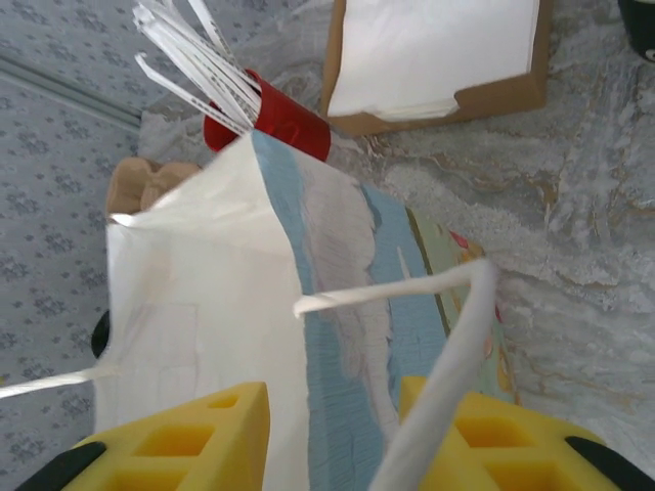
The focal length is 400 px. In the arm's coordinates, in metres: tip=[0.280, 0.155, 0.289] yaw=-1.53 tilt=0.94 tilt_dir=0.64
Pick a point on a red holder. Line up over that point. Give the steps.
Red holder: at (285, 120)
Where the gripper would land: (558, 369)
Error right in the picture ≈ -0.200 m
Error up in the picture ≈ 0.255 m
Picture right, in the arm's axes = (cos(yaw), sin(yaw)) = (cos(-1.53), sin(-1.53)) = (0.041, -0.999)
Picture up, in the arm's axes = (-sin(yaw), cos(yaw)) = (0.999, 0.041)
Move = error right × picture right + error up × picture up = -0.200 × (0.041, -0.999) + 0.255 × (0.999, 0.041) = (0.247, 0.210) m
Goal = tip + move = (0.280, 0.155) + (0.247, 0.210) = (0.527, 0.365) m
Distance to move = √(0.247² + 0.210²) = 0.324 m
Lined up before moving (within 0.02 m)? 0.324 ≥ 0.02, so no
